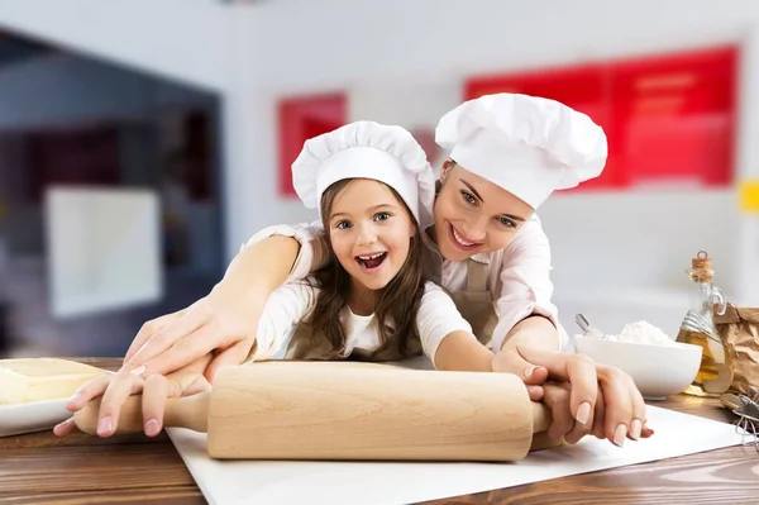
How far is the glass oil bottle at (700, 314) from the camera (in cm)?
66.2
